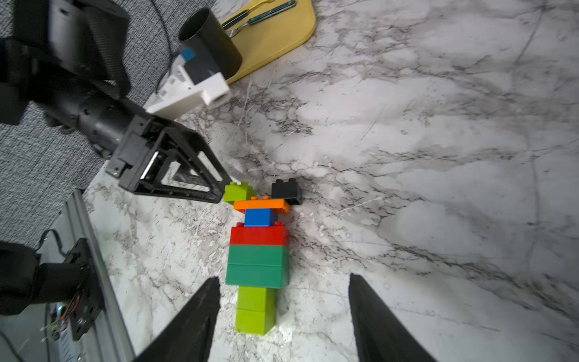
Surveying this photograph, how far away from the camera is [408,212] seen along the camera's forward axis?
20.4cm

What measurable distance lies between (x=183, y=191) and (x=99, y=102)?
0.371 ft

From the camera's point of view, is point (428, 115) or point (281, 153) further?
point (281, 153)

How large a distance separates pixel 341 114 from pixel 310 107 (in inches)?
2.10

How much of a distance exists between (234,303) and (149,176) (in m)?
0.174

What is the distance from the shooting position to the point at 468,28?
0.245 metres

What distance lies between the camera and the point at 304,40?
365mm

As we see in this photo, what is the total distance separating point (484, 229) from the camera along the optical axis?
0.175m

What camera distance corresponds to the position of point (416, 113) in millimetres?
236

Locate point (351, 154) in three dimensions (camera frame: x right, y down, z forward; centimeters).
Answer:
(8.7, -2.5, 25.4)

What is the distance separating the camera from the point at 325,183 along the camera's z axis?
256 mm

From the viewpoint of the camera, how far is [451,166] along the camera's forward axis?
0.202 m

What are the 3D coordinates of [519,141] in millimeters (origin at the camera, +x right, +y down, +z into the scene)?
(218, -29, 186)

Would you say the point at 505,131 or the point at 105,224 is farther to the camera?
the point at 105,224

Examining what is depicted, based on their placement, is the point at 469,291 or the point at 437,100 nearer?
the point at 469,291

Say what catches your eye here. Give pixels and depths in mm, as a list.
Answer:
- green block [258, 251]: 220 mm

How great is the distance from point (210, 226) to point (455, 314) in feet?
0.973

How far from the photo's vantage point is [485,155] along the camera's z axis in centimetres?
19.3
